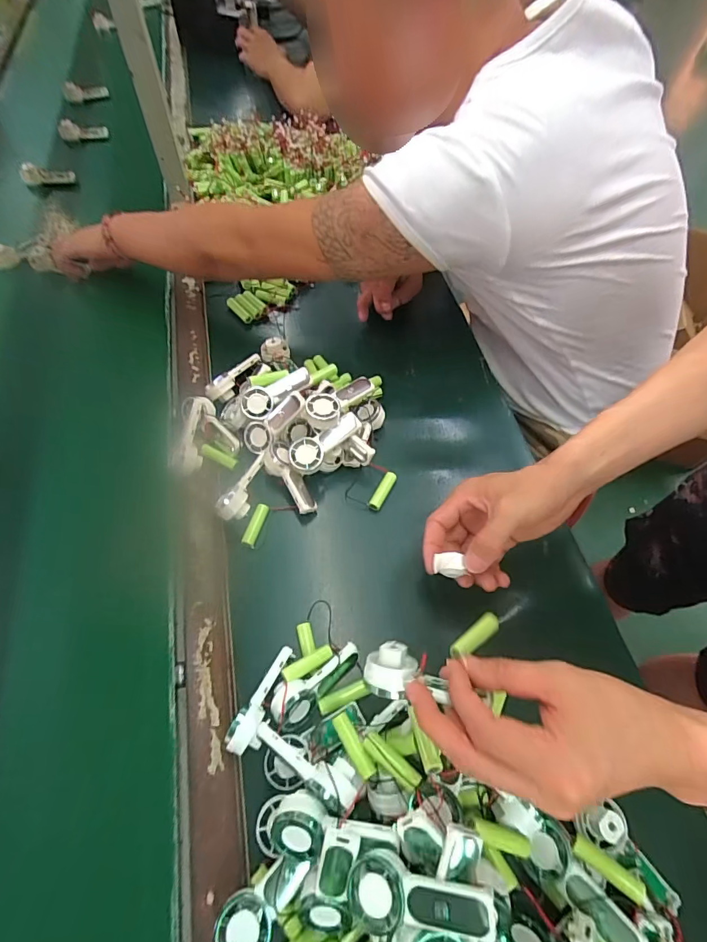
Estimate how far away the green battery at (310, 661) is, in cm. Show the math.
Opposite edges: (283, 678), (332, 651)
True size ≈ 5.3 cm
Size in the image = sqrt((332 - 283)^2 + (678 - 651)^2) = 56 px
Focal length ≈ 440 px
Distance from the camera = focal length * true size / size in the image = 440 * 5.3 / 56 = 41.6 cm
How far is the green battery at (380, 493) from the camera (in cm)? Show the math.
Opposite edges: (393, 472), (371, 510)
True size ≈ 5.3 cm
Size in the image = sqrt((393 - 371)^2 + (510 - 472)^2) = 44 px
Distance from the camera = focal length * true size / size in the image = 440 * 5.3 / 44 = 53.0 cm
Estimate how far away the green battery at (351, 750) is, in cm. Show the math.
Opposite edges: (337, 714), (370, 779)
True size ≈ 6.0 cm
Size in the image = sqrt((370 - 337)^2 + (779 - 714)^2) = 73 px
Distance from the camera = focal length * true size / size in the image = 440 * 6.0 / 73 = 36.2 cm
